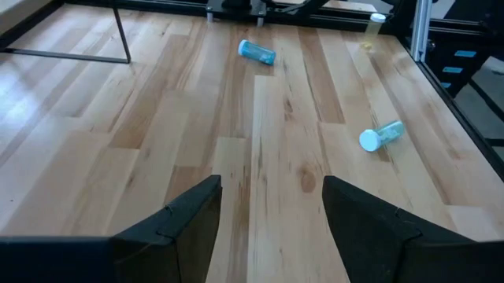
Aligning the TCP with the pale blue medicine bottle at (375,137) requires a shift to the right.
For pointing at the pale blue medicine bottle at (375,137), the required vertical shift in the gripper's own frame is down.
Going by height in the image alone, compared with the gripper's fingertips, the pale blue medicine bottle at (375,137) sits higher.
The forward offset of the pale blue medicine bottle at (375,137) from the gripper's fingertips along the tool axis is 7.9in.
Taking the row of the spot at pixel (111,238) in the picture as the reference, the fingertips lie above it.
